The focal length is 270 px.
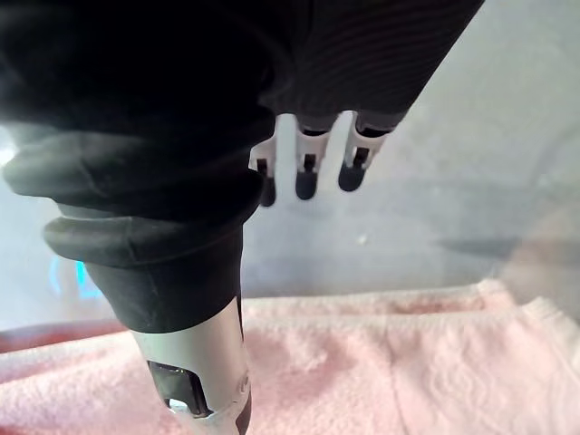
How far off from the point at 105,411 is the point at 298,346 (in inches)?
5.17

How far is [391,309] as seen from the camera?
228 millimetres

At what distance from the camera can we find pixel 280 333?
21.3 cm

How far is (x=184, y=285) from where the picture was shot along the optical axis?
0.203 ft

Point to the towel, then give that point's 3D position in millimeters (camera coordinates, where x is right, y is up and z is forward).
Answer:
(362,363), at (56, -93, 194)

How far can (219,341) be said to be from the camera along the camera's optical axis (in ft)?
0.246

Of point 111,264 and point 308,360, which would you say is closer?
point 111,264

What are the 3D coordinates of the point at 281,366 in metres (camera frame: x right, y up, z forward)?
(-0.001, -0.093, 0.189)

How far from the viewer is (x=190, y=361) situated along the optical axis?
0.072 m

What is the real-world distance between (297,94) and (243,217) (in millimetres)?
38

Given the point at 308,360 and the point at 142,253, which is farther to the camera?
the point at 308,360

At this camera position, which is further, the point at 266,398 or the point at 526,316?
the point at 526,316

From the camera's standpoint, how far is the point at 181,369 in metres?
0.073

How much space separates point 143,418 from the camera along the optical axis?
17.7cm

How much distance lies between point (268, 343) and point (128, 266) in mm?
169

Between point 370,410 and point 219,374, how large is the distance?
5.66 inches

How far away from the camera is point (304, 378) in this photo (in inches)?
7.28

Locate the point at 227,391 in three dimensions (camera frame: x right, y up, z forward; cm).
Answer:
(-1.7, -4.9, 8.4)
